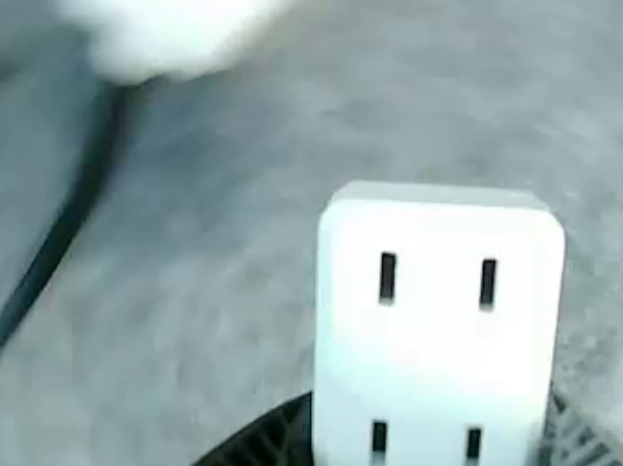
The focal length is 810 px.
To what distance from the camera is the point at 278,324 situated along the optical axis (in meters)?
0.202

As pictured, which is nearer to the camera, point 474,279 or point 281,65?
point 474,279

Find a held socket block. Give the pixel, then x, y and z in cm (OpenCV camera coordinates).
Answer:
[438, 364], at (1.7, 1.8, 10.8)

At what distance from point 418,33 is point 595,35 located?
1.52 inches

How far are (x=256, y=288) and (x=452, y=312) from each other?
0.320 feet

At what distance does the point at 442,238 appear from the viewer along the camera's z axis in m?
0.103

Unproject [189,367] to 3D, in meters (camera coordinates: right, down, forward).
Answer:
(-0.030, 0.034, 0.206)

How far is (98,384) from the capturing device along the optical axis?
0.207 metres

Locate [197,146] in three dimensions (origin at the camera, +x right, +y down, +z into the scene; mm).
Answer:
(-25, -19, 183)

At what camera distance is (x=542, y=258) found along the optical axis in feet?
0.334

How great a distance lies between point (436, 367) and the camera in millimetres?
108

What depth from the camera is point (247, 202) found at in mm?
189

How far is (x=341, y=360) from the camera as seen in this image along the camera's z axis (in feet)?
0.360

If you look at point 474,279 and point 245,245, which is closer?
point 474,279

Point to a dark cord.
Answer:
[31, 290]

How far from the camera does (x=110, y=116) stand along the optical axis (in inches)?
7.12

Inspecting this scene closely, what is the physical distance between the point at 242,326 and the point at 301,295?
0.017 m
